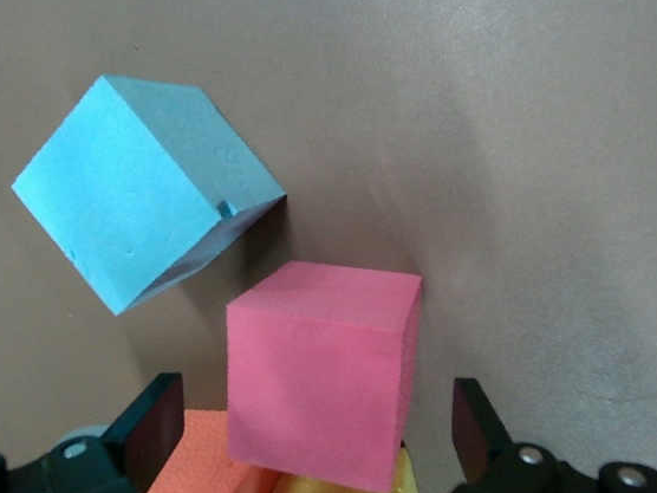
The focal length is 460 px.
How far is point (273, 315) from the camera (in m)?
0.150
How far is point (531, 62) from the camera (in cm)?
16.9
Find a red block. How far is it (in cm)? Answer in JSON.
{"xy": [322, 371], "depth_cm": 14.9}
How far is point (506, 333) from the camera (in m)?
0.192
